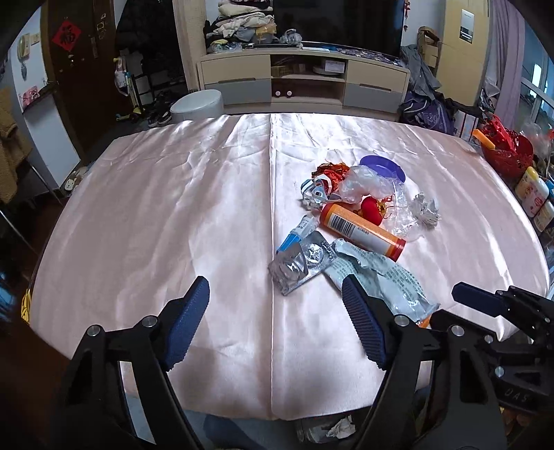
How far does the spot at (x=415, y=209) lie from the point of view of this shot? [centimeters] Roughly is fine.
25
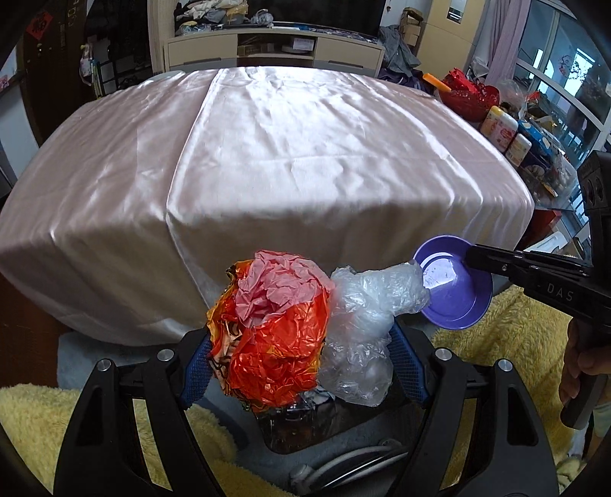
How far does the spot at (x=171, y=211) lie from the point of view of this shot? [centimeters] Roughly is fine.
17
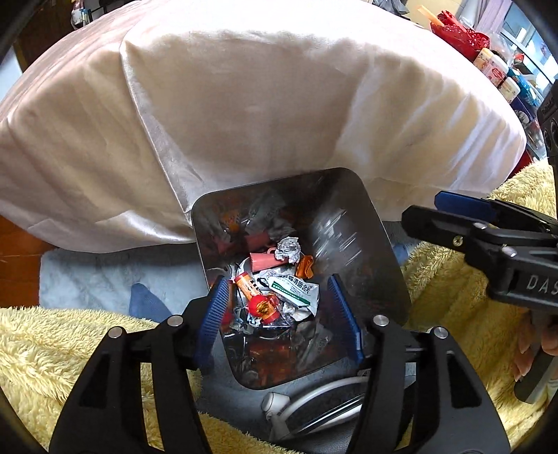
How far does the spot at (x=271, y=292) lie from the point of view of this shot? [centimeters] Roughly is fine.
37
